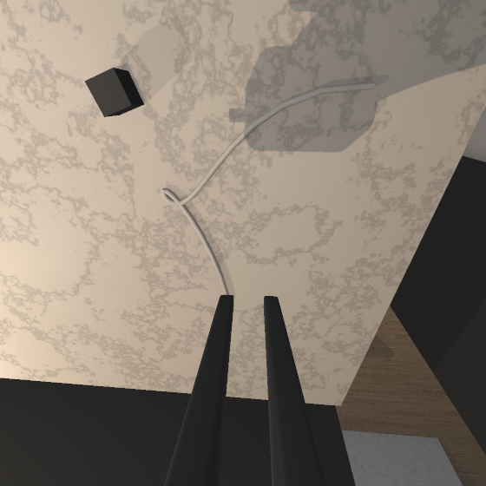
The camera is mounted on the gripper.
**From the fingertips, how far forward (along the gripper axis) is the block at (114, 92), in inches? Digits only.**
7.4

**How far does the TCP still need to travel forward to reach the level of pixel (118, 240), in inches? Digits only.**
9.0

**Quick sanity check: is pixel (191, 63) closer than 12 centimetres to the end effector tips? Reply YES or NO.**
NO

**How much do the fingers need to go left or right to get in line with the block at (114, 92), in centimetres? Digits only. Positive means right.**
-13.3

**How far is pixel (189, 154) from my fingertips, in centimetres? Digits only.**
23.7

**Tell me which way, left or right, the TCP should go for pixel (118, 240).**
left

